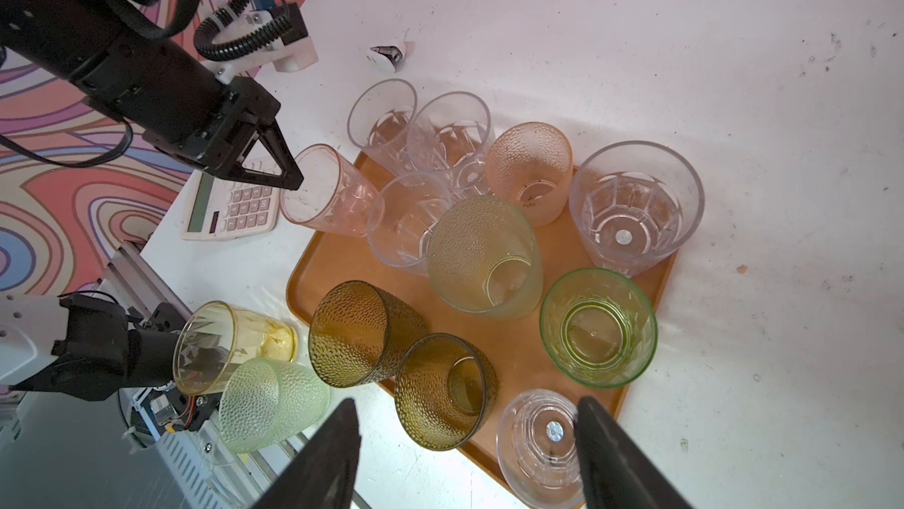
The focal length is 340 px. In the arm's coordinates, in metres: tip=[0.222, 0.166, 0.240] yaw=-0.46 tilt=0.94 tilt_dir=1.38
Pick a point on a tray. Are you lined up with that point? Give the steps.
Tray: pixel (338, 259)
Going straight down, the gripper lands at: (537, 397)
Gap right in the picture ≈ -0.238 m
Gap up in the picture ≈ 0.144 m
Picture right, in the arm's axes = (cos(yaw), sin(yaw)) = (cos(-0.46), sin(-0.46)) = (0.896, -0.444)
Picture up, in the arm's axes = (-sin(yaw), cos(yaw)) = (0.444, 0.896)
Move = gap right × picture right + gap up × picture up = -0.238 × (0.896, -0.444) + 0.144 × (0.444, 0.896) = (-0.149, 0.235) m
New position = tip + move = (0.222, 0.166) + (-0.149, 0.235) = (0.073, 0.401) m
Distance to move = √((-0.149)² + 0.235²) = 0.278 m
Lined up (within 0.02 m)? 0.278 ≥ 0.02, so no
